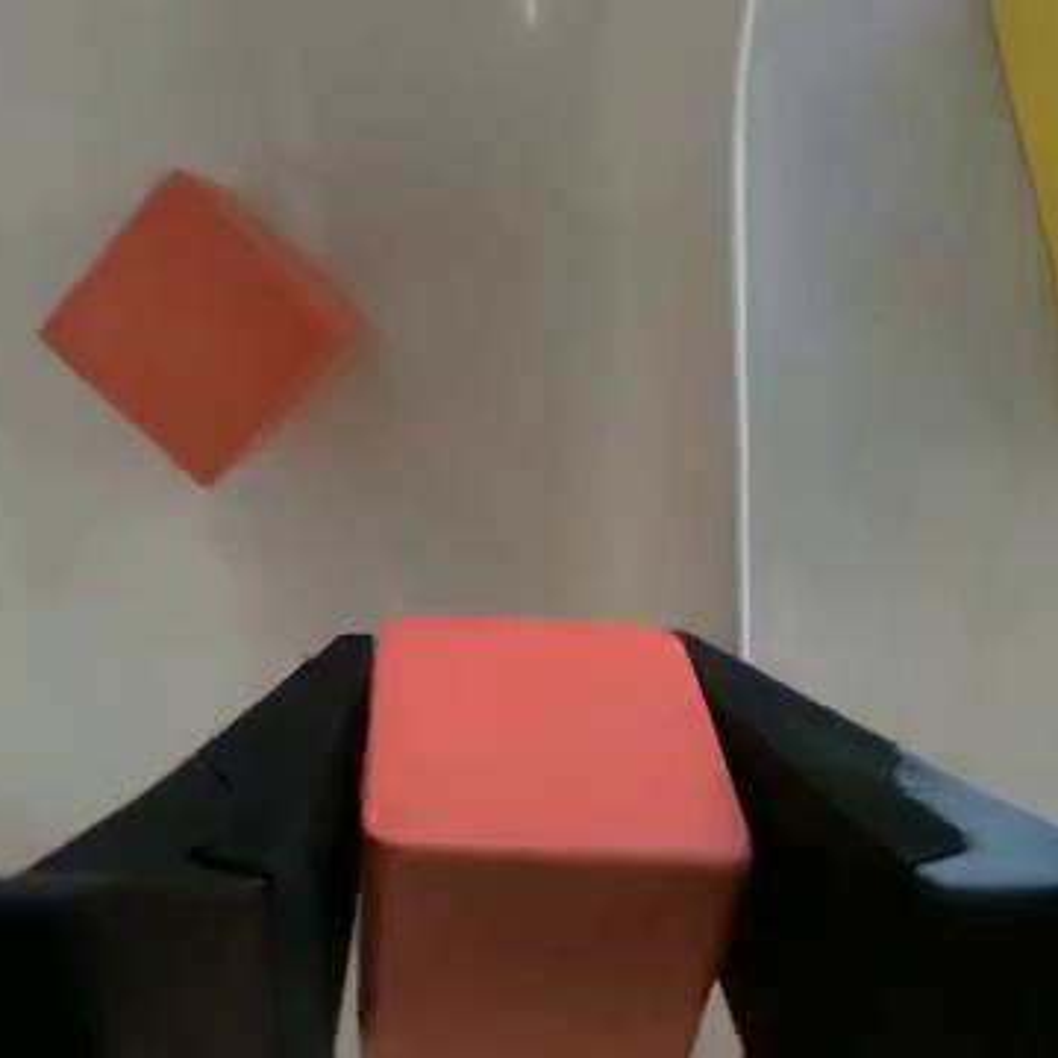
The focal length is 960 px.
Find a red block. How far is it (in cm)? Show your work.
Position in the image: (545, 768)
Endpoints: (365, 839), (750, 839)
Size in the image = 750 - 365 = 385 px
Actual size ≈ 3.0 cm
Depth = focal length * actual size / size in the image = 960 * 3.0 / 385 = 7.5 cm
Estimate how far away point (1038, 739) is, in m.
0.166
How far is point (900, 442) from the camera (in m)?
0.155
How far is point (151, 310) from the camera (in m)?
0.124
